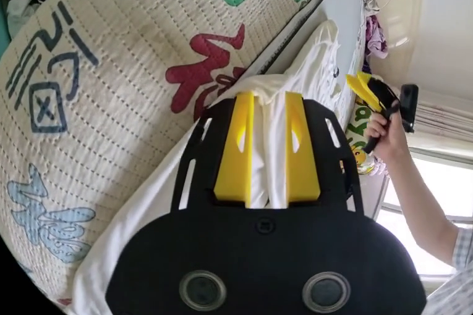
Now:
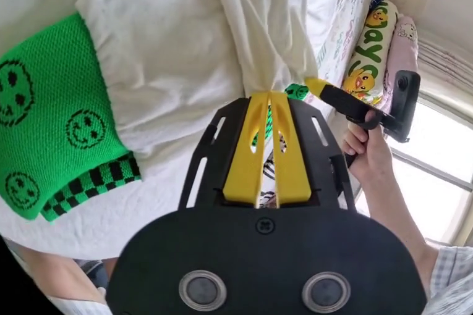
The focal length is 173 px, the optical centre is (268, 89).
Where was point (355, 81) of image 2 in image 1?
hidden
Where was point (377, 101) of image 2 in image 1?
[370, 170]
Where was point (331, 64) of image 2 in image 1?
hidden
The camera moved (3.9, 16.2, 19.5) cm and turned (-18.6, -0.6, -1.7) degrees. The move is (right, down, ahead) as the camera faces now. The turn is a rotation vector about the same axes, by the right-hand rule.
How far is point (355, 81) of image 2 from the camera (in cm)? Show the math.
Same point in image 1: hidden, so can't triangulate
Depth by eye ≈ 95.8 cm
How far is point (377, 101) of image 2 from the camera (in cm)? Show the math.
Same point in image 1: (370, 170)
Lens distortion: too large to triangulate
Depth by eye ≈ 99.2 cm
